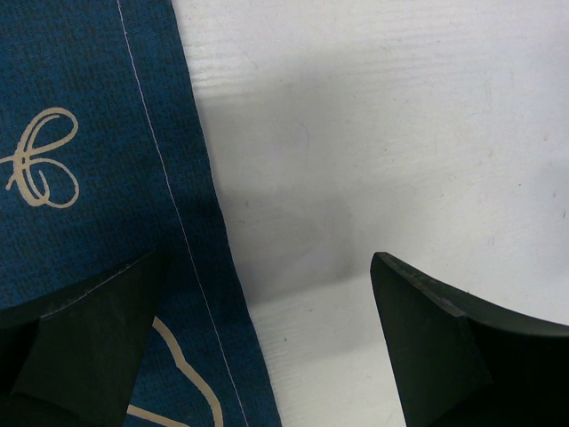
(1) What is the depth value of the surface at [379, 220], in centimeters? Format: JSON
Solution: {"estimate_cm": 17.3}
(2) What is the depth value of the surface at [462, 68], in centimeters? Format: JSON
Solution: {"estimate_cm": 16.5}
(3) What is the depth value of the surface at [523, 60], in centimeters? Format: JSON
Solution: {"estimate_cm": 17.3}
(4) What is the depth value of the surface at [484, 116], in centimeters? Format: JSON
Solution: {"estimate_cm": 17.5}
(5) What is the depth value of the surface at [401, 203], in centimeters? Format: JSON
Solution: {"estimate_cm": 17.4}
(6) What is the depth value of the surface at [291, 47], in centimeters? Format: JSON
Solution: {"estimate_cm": 14.2}
